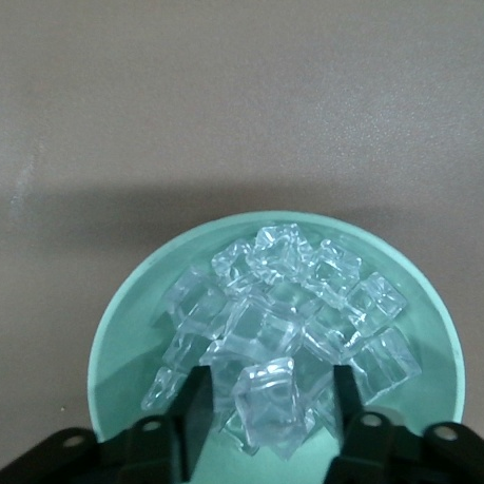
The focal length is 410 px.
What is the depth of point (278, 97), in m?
0.179
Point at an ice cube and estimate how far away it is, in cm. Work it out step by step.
Position in the image: (374, 302)
Endpoints: (353, 323), (391, 285)
Span in pixels = √((391 - 353)² + (323 - 285)²) = 54 px
Real span ≈ 2.2 cm
Depth = focal length × real span / span in pixels = 410 × 2.2 / 54 = 16.7 cm
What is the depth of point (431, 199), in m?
0.185
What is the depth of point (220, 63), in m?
0.177
